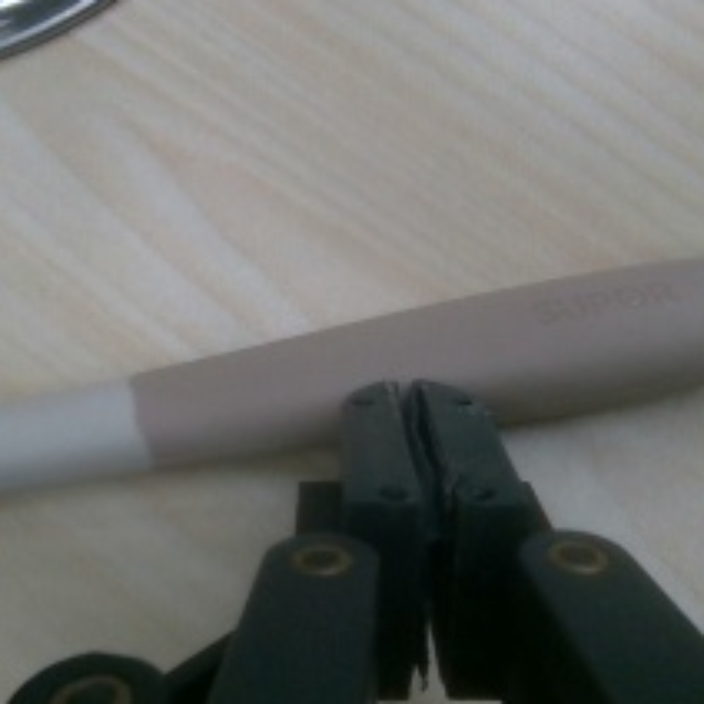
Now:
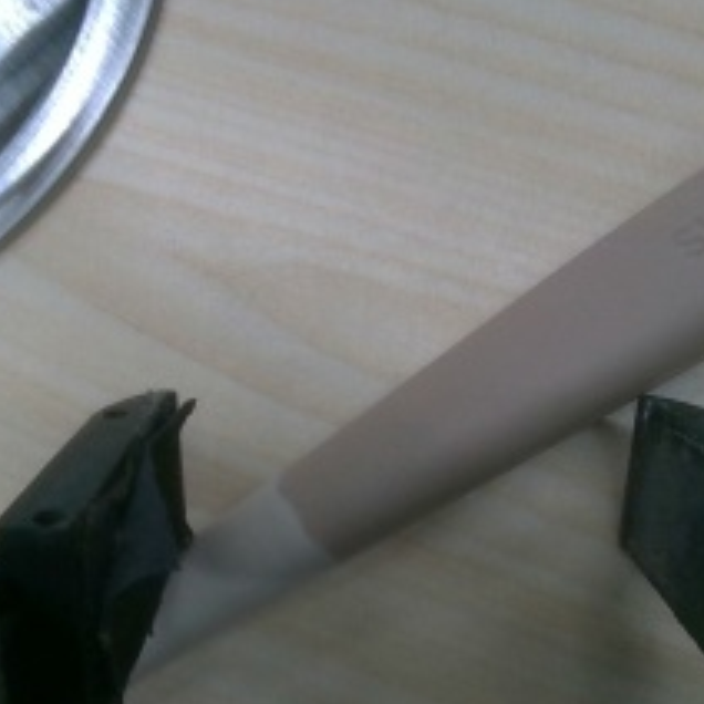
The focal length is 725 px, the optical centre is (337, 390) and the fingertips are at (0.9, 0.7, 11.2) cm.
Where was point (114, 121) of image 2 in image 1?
[116, 3]
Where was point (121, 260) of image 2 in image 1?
[81, 112]
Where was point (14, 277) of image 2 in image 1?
out of view
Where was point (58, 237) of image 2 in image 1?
[31, 74]
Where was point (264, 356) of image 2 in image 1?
[175, 229]
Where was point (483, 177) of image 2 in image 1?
[406, 149]
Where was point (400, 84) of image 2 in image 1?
[363, 58]
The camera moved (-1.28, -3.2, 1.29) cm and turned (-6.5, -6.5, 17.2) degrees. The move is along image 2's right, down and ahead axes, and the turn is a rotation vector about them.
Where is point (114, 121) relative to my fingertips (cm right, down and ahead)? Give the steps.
Match in image 1: (116, 3)
Lens distortion: small
With the camera's turn undone = (116, 3) rotated by (6.5, 6.5, -17.2) degrees = (73, -16)
Parallax in y = -16 - 121 = -137 px
Pixels from centre = -16 - 390 = -406 px
Depth = (focal length · move down - pixels from centre · move ahead) / parallax = (725 · (-3.2) - (-406) · 1.29) / (-137) = (-2320 - (-523.74)) / (-137) = -1796.26 / (-137) = 13.1 cm
Right of the camera = (x - centre x) · depth / focal length = (114 - 337) · 13.1 / 725 = -4.0 cm
Down from the camera = (y - centre y) · depth / focal length = (121 - 390) · 13.1 / 725 = -4.9 cm
From the fingertips = (right, down, depth) - fingertips = (-4.0, -4.9, 13.1) - (0.9, 0.7, 11.2) = (-4.9, -5.6, 1.9) cm
Would closing now pinch that exact spot? no
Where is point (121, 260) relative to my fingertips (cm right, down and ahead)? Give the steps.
Match in image 1: (81, 112)
Lens distortion: small
With the camera's turn undone = (81, 112) rotated by (6.5, 6.5, -17.2) degrees = (78, 106)
Parallax in y = 106 - 260 = -154 px
Pixels from centre = 106 - 390 = -284 px
Depth = (focal length · move down - pixels from centre · move ahead) / parallax = (725 · (-3.2) - (-284) · 1.29) / (-154) = (-2320 - (-366.36)) / (-154) = -1953.64 / (-154) = 12.7 cm
Right of the camera = (x - centre x) · depth / focal length = (121 - 337) · 12.7 / 725 = -3.8 cm
Down from the camera = (y - centre y) · depth / focal length = (260 - 390) · 12.7 / 725 = -2.3 cm
From the fingertips = (right, down, depth) - fingertips = (-3.8, -2.3, 12.7) - (0.9, 0.7, 11.2) = (-4.7, -3.0, 1.5) cm
Would closing now pinch that exact spot? no
